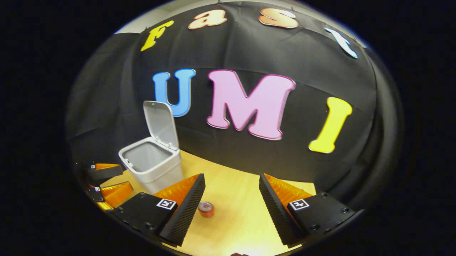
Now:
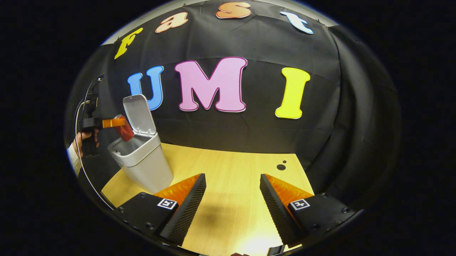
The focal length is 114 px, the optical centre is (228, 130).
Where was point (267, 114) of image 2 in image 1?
[300, 145]
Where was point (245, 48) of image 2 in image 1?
[293, 67]
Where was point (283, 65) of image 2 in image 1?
[329, 94]
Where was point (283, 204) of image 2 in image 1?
on the gripper
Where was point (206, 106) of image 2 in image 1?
[238, 127]
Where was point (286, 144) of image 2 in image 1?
[308, 174]
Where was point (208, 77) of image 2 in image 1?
[246, 95]
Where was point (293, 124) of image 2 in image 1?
[322, 157]
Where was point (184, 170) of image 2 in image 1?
hidden
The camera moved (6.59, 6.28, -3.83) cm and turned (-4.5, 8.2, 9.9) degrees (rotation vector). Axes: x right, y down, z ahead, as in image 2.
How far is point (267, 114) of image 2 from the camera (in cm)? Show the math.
In image 1: (300, 145)
Lens distortion: too large to triangulate
Depth ≈ 45.3 cm
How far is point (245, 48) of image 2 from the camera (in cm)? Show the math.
In image 1: (293, 67)
Lens distortion: too large to triangulate
Depth ≈ 32.0 cm
